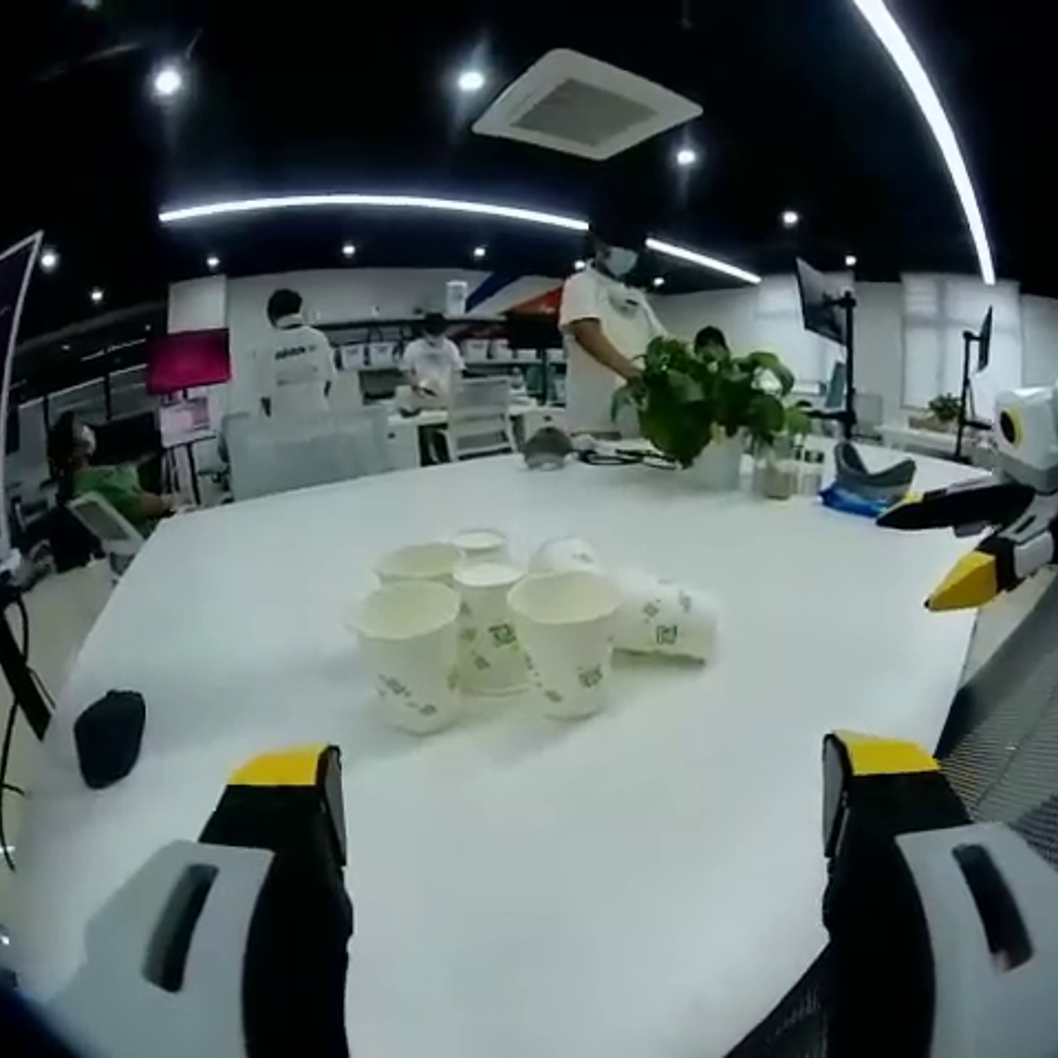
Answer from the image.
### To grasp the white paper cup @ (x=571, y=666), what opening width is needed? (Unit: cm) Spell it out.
Five centimetres.

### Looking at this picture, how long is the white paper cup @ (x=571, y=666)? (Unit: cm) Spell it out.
Ten centimetres.

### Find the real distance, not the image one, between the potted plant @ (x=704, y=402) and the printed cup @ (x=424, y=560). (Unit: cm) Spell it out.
Sixty-two centimetres.

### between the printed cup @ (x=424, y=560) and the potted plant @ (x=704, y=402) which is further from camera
The potted plant.

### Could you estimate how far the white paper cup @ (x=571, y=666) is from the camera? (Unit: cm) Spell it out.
Twenty-eight centimetres.

